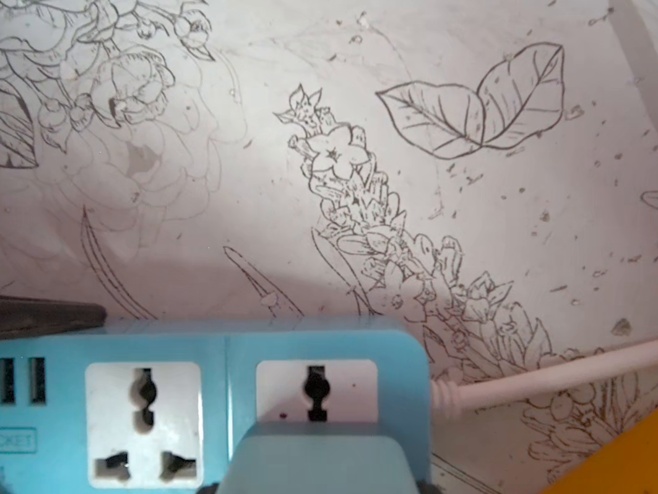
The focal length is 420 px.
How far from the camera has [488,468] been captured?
0.14 m

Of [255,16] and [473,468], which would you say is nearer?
[473,468]

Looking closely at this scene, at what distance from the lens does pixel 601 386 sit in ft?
0.47

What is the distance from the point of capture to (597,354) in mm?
143

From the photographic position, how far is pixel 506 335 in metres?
0.14

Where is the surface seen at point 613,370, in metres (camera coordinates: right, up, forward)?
(0.094, -0.038, 0.139)

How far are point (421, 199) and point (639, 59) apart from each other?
0.289 feet

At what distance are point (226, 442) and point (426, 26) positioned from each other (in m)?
0.15

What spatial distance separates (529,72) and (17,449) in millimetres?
201

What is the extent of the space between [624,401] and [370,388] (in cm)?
9.8

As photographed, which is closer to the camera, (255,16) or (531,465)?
(531,465)

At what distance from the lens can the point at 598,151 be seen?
0.494 feet

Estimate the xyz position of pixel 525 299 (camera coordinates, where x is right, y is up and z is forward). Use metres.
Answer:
(0.068, -0.017, 0.146)

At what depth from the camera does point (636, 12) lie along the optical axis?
155mm

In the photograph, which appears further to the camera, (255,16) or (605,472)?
(255,16)

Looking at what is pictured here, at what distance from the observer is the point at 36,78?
0.16 meters

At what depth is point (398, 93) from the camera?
156mm
